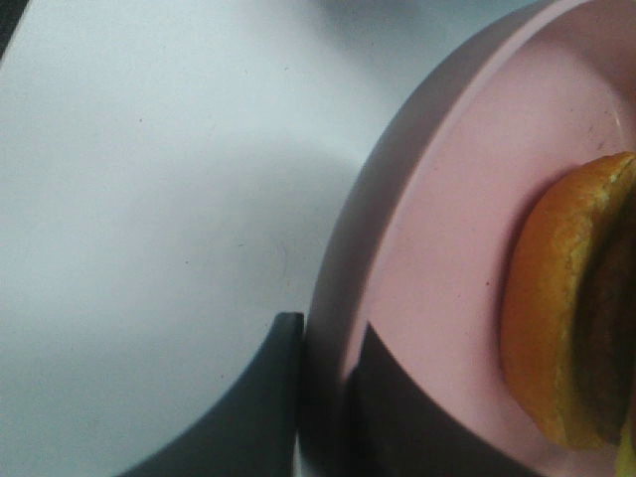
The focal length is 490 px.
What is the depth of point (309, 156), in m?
0.301
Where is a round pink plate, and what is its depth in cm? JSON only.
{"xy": [437, 248], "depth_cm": 14.8}
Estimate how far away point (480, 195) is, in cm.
15.4
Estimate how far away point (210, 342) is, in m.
0.275
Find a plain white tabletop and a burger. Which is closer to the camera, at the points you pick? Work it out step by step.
Plain white tabletop: at (149, 198), depth ≈ 24.5 cm
Burger: at (566, 319), depth ≈ 14.9 cm
Comparison: 14.9 < 24.5
Answer: burger
